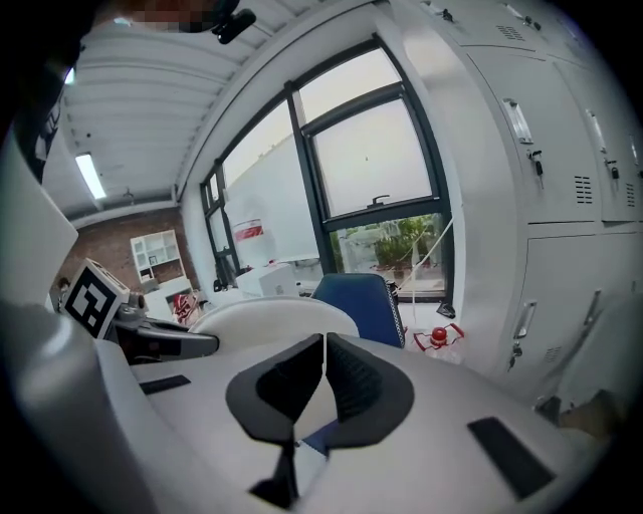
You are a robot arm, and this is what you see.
- the spot at pixel 231,260 compared to the spot at pixel 376,265, nearer: the spot at pixel 376,265
- viewer distance to the spot at pixel 228,166: 1.95 meters
- the spot at pixel 366,230 z-depth: 1.17 meters
- lens-to-spot at pixel 419,277 distance: 1.06 meters
- the spot at pixel 232,290 z distance from camera: 2.48 meters
